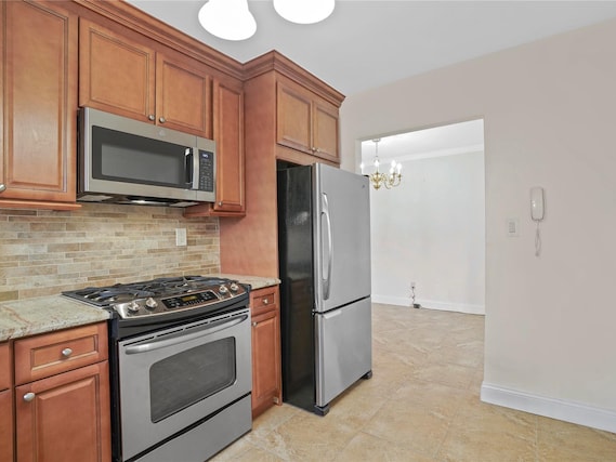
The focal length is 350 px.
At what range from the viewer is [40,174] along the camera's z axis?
1597 mm

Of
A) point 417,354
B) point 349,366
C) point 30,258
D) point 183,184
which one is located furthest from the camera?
point 417,354

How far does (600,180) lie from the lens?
2.17 metres

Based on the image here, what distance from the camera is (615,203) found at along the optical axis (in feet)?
6.97

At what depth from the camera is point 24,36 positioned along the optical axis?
154 centimetres

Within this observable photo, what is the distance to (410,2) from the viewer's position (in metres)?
1.93

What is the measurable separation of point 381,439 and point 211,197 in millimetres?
1801

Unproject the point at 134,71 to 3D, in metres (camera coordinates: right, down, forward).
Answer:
(-0.96, -0.88, 1.95)

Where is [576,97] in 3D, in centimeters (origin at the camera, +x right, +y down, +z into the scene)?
(170, -84, 223)

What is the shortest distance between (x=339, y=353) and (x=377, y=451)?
67 centimetres

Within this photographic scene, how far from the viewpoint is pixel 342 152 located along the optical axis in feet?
10.7

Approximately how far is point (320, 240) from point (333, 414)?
1155 mm

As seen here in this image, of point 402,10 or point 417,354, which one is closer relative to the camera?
point 402,10

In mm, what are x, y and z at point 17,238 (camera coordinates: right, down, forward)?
(-1442, 38, 1761)

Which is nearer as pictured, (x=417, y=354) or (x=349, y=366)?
(x=349, y=366)

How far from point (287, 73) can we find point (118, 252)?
165cm

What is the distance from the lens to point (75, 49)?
171 cm

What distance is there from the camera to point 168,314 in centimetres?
167

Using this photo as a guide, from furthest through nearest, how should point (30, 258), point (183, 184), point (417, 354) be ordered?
point (417, 354) → point (183, 184) → point (30, 258)

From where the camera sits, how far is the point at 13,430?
1.25 meters

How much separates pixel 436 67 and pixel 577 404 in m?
2.50

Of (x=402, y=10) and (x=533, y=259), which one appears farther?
(x=533, y=259)

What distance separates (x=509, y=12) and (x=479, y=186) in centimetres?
323
